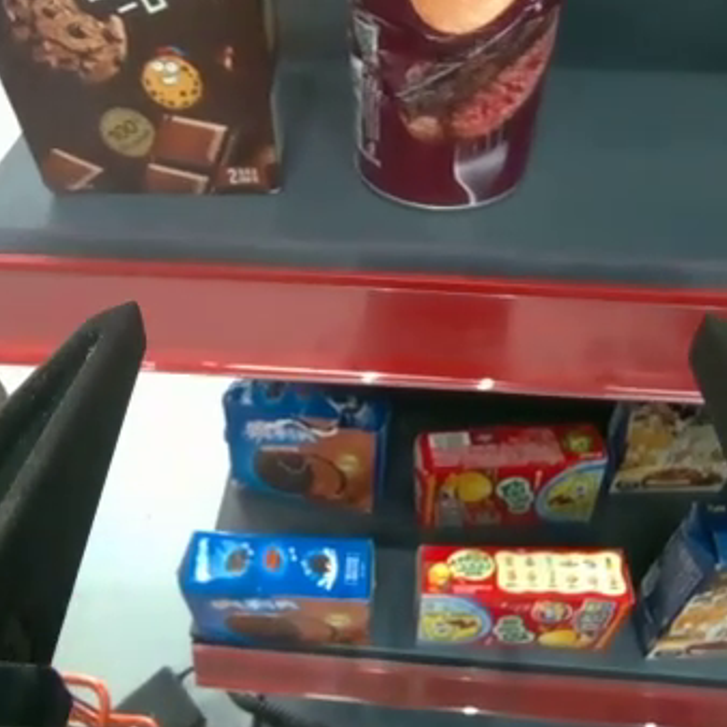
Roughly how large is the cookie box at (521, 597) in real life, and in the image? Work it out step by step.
Real size ≈ 15.1 cm
Endpoints: (420, 596), (633, 600)
Apparent size = √((633 - 420)² + (600 - 596)²) = 213 px
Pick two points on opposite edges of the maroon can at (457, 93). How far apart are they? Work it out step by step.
Real size ≈ 6.1 cm
Endpoints: (355, 93), (540, 93)
Apparent size = 540 - 355 = 185 px
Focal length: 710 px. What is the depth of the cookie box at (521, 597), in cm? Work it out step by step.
Depth = focal length · real size / apparent size = 710 · 15.1 / 213 = 50.3 cm
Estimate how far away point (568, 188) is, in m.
0.267
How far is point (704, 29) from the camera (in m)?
0.353
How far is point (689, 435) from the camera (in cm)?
57.9
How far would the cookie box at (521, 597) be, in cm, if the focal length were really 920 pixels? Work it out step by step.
Depth = focal length · real size / apparent size = 920 · 15.1 / 213 = 65.2 cm
